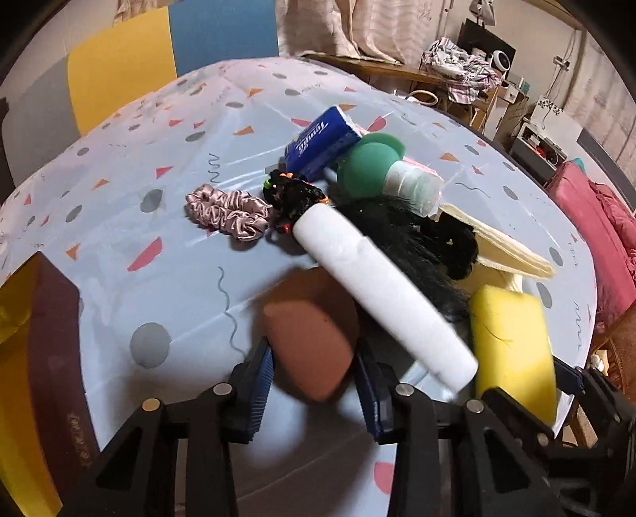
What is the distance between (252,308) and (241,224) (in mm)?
57

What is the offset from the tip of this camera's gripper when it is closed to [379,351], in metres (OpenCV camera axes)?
(0.039, 0.008, 0.002)

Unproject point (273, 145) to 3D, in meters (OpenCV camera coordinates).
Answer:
(-0.045, -0.152, 0.250)

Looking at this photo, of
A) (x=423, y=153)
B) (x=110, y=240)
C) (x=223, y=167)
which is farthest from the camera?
(x=423, y=153)

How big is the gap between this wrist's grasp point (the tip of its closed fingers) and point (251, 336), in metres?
0.036

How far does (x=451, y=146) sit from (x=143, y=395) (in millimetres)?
469

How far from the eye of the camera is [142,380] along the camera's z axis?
0.111m

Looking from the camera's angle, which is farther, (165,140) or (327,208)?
(165,140)

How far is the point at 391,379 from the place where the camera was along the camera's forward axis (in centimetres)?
8.2

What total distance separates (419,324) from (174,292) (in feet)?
0.482

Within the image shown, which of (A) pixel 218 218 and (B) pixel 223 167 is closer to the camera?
(A) pixel 218 218

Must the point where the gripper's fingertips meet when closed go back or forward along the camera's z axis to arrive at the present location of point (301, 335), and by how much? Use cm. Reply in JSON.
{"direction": "back", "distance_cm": 2.6}

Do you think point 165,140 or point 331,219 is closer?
point 331,219

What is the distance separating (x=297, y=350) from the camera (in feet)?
0.341

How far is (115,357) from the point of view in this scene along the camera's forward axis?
4.52 inches

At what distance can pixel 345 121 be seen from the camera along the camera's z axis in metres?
0.169

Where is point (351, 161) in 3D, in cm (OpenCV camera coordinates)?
(3.1, -9.4, 18.0)

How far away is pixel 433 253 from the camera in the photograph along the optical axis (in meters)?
0.148

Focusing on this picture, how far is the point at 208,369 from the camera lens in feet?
0.399

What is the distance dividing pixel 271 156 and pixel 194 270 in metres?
0.154

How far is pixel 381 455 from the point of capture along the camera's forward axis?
0.331 ft

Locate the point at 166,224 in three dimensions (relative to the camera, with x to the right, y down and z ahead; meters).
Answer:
(-0.124, -0.045, 0.178)

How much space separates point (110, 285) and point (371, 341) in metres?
0.195

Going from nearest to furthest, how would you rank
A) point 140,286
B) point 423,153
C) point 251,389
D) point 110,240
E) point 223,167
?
1. point 251,389
2. point 140,286
3. point 110,240
4. point 223,167
5. point 423,153

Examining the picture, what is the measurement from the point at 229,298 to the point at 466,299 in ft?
0.511

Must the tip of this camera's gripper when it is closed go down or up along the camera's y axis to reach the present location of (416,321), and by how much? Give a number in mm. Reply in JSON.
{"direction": "up", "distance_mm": 19}

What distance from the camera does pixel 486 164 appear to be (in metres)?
0.296
